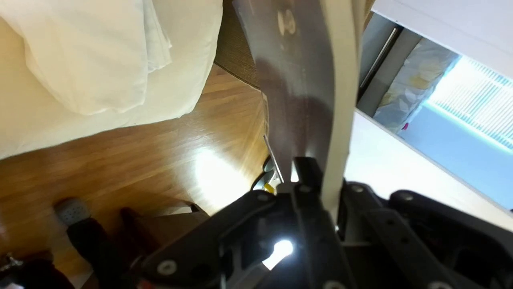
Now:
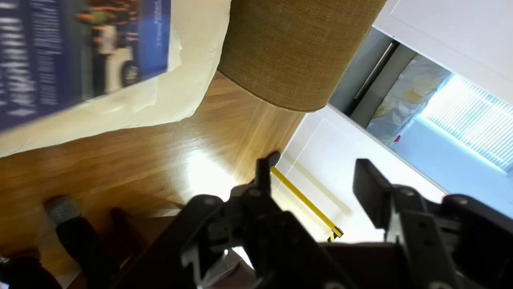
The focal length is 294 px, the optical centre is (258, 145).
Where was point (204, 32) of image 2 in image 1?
[197, 25]
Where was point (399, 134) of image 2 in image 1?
[407, 121]
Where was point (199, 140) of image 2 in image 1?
[204, 137]
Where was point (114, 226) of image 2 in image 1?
[124, 225]
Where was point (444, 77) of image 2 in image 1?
[451, 60]
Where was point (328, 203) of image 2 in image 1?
hidden
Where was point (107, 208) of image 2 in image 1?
[116, 208]
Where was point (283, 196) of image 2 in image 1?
hidden
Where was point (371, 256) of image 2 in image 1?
on the gripper
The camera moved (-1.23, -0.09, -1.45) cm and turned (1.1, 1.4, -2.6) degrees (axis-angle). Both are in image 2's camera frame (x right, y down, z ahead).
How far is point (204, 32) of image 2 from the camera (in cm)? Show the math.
Match in image 1: (197, 25)
Lens distortion: small
Without the rotation = (197, 25) rotated by (-1.1, -1.4, 2.6) degrees = (195, 28)
Parallax in x = 195 - 204 = -9 px, too small to triangulate
Depth by eye ~ 50.0 cm
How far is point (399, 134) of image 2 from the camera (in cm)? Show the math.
Match in image 1: (407, 121)
Lens distortion: small
Without the rotation = (407, 121) rotated by (-1.1, -1.4, 2.6) degrees = (399, 133)
Parallax in y = 133 - 134 = -1 px, too small to triangulate
Depth by eye ~ 202.8 cm
